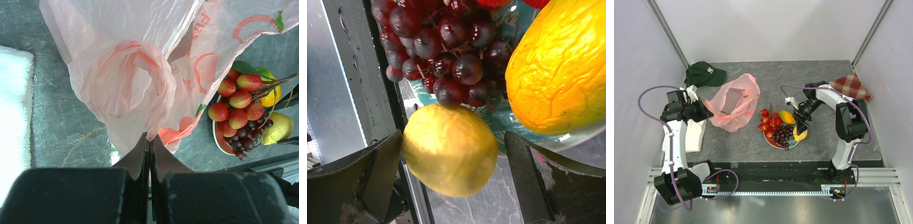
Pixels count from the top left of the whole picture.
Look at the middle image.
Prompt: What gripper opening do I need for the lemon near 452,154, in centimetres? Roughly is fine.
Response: 8 cm

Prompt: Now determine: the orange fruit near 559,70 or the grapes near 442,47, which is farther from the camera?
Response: The grapes

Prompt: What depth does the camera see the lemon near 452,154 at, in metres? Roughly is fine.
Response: 0.12 m

